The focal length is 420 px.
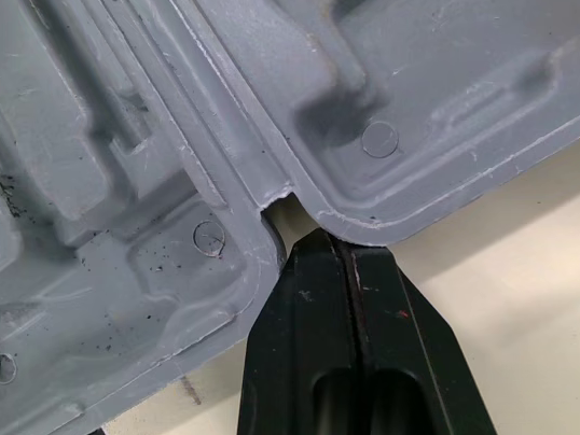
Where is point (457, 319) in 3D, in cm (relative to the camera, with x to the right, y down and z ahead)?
(3.8, 2.3, 9.8)

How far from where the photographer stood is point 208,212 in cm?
10.1

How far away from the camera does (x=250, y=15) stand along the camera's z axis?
0.295ft

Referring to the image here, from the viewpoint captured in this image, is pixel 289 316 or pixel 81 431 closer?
pixel 289 316

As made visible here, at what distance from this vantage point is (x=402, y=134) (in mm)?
91

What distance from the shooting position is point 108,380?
0.324 feet

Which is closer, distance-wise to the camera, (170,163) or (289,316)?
(289,316)

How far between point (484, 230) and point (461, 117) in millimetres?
26

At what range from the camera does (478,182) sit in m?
0.080

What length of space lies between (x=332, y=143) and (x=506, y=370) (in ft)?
0.216

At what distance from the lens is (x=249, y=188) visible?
8.4cm

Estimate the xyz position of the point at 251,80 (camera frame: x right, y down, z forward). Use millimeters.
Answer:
(-8, -29, 89)

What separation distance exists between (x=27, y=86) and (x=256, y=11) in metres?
0.058

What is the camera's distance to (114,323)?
0.108 metres

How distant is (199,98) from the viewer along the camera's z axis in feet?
0.285

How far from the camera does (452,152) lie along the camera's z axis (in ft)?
0.275

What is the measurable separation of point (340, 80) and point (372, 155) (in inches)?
0.69

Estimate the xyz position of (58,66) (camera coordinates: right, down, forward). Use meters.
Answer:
(-0.055, -0.036, 0.099)

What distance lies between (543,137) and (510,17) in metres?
0.028
